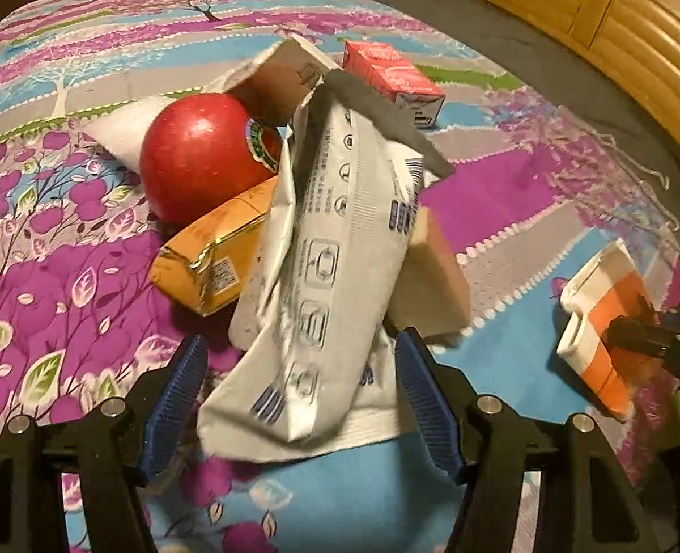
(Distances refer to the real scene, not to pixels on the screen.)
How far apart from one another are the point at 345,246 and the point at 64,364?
13.2cm

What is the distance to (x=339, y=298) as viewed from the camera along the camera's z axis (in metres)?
0.111

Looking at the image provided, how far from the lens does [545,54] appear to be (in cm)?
73.8

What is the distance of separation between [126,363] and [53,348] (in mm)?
41

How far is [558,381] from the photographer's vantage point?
170 mm

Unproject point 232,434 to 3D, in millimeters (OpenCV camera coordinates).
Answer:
(-32, 50, 98)

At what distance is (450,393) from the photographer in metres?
0.084

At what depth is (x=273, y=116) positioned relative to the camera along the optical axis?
15.8cm

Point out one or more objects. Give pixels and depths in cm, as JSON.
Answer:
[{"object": "small red carton", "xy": [390, 82], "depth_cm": 28.0}, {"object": "shiny red apple", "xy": [209, 156], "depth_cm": 13.8}, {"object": "crumpled white printed plastic wrapper", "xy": [322, 275], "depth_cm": 11.1}, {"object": "peach-coloured rectangular block", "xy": [436, 275], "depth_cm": 13.6}, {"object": "crushed orange drink carton", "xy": [209, 258], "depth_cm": 11.8}]

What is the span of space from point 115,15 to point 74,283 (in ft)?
1.935

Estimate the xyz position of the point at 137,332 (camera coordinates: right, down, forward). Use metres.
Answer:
(-0.088, 0.026, 0.134)

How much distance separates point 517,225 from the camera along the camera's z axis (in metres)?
0.242

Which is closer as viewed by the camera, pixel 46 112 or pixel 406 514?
pixel 406 514

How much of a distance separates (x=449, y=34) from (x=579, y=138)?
36.3 centimetres

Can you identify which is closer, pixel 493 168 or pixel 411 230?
pixel 411 230

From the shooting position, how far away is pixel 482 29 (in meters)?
0.708

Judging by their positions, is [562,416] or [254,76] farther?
[562,416]

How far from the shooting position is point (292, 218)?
11.1 centimetres
